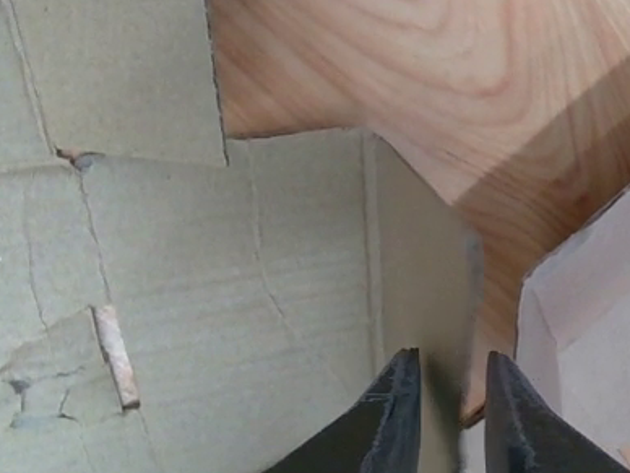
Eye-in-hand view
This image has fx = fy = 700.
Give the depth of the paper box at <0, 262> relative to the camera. Approximately 16.2 centimetres.
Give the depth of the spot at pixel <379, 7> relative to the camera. Approximately 15.8 centimetres.
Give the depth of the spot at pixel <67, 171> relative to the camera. Approximately 15.8 centimetres.
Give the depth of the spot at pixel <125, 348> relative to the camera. Approximately 17.7 centimetres.
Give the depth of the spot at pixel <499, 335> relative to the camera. Approximately 20.1 centimetres.
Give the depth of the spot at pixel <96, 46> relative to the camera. Approximately 15.0 centimetres.
